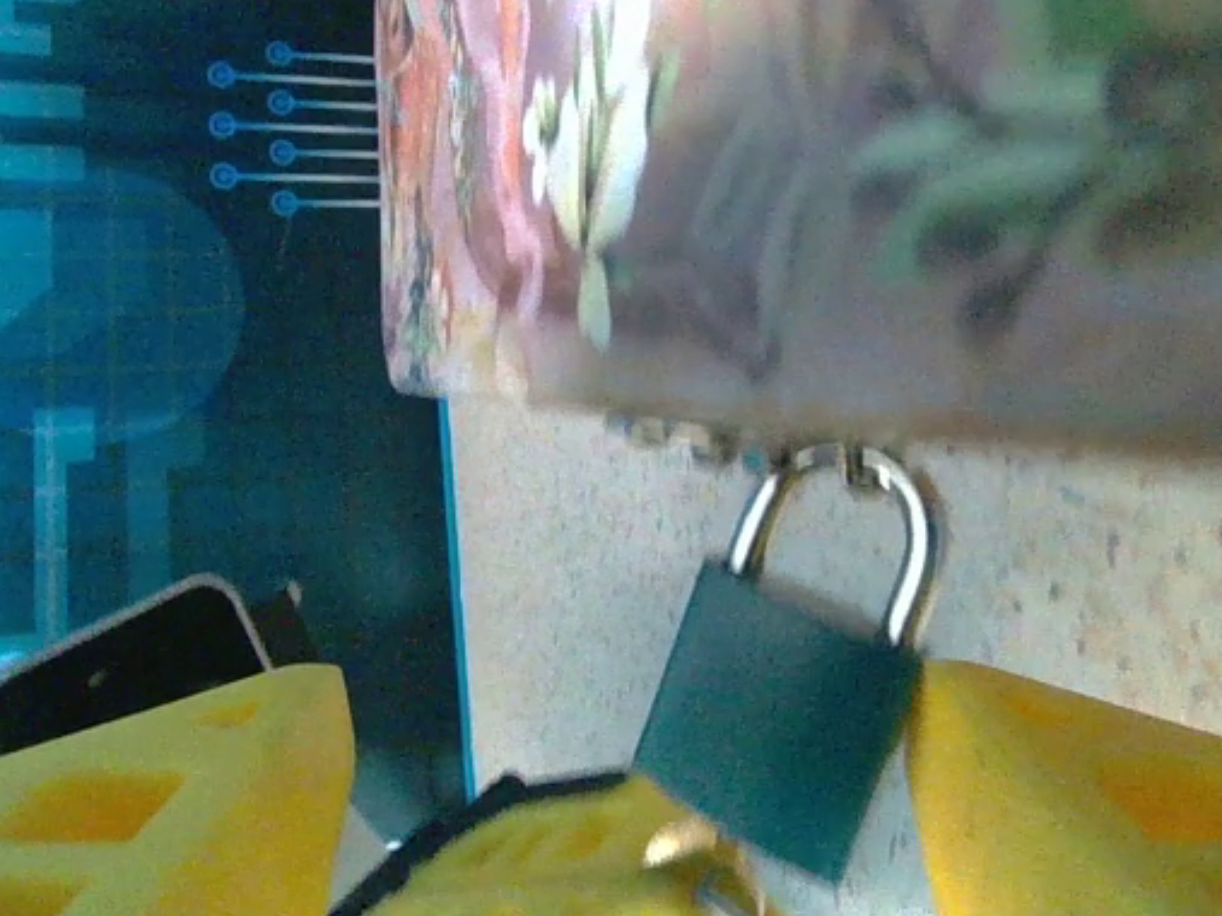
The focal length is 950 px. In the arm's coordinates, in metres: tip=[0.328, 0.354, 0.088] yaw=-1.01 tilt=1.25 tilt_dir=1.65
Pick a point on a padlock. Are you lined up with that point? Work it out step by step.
Padlock: at (782, 705)
Where the gripper would land, going straight down: (691, 699)
Error right in the picture ≈ 0.009 m
Error up in the picture ≈ 0.001 m
Picture right, in the arm's axes = (cos(yaw), sin(yaw)) = (cos(-1.01), sin(-1.01)) = (0.532, -0.847)
Picture up, in the arm's axes = (-sin(yaw), cos(yaw)) = (0.847, 0.532)
Move = error right · picture right + error up · picture up = 0.009 · (0.532, -0.847) + 0.001 · (0.847, 0.532) = (0.006, -0.007) m
Goal = tip + move = (0.328, 0.354) + (0.006, -0.007) = (0.334, 0.347) m
Length of the move = √(0.006² + (-0.007)²) = 0.009 m
Lined up (within 0.02 m)? 0.009 < 0.02, so yes
